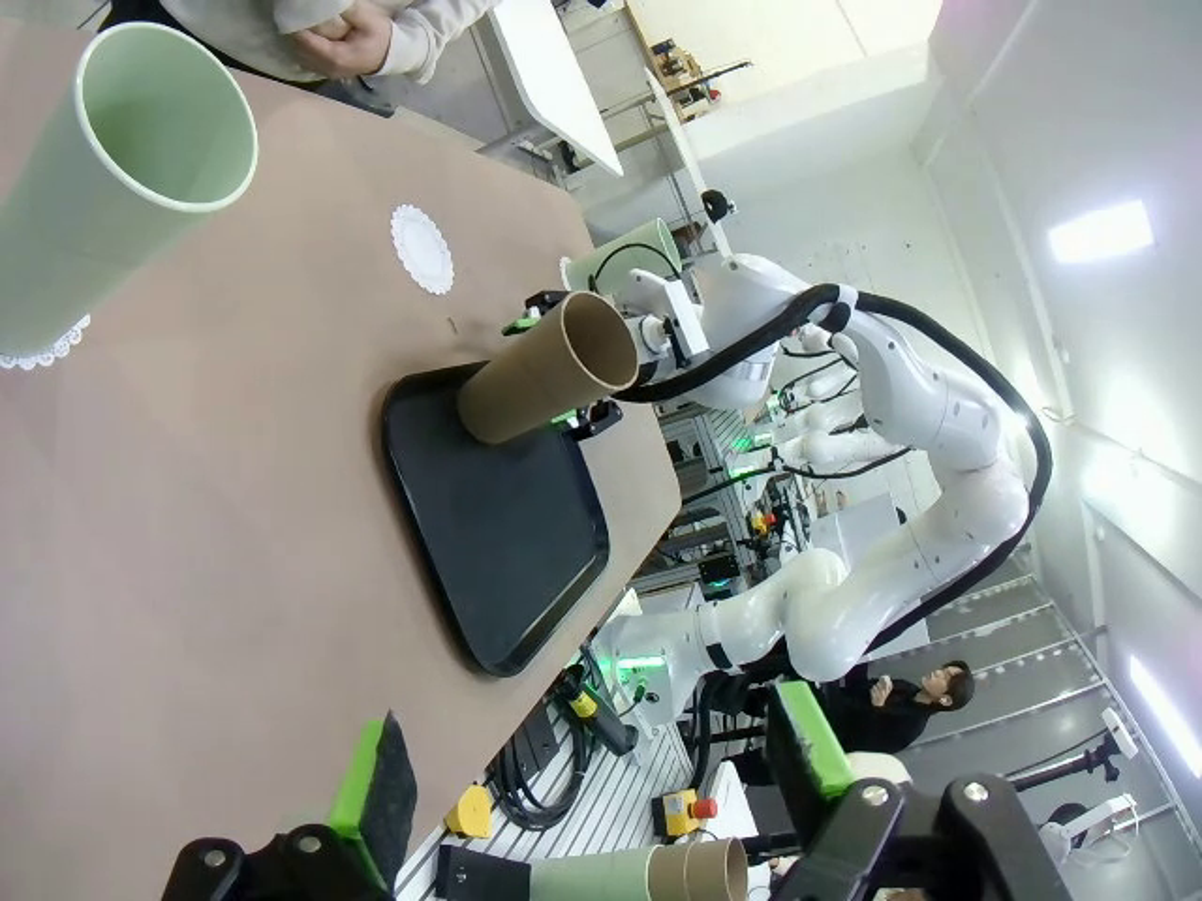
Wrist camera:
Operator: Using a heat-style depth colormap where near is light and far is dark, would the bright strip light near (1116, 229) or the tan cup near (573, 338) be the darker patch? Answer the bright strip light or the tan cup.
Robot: the bright strip light
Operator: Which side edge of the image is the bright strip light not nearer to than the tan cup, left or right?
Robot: left
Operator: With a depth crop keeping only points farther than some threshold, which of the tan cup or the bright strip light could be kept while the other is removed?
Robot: the bright strip light
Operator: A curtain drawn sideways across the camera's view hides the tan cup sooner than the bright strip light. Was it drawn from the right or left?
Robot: left
